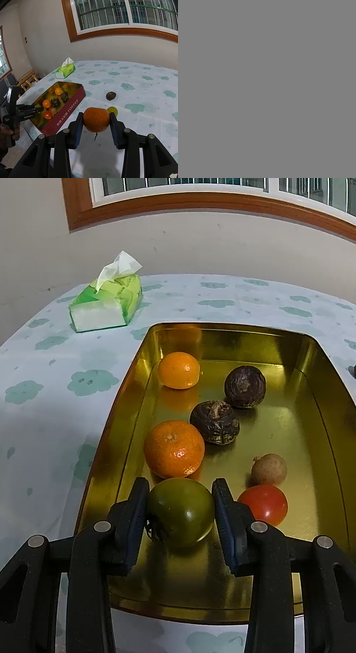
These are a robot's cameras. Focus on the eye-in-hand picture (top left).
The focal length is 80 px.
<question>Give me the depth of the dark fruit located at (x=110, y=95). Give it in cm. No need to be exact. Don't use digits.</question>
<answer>twenty-nine centimetres</answer>
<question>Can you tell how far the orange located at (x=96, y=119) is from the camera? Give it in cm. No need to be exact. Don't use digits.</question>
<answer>ten centimetres</answer>
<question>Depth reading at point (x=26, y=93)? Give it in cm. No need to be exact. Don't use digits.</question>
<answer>fifty-four centimetres</answer>
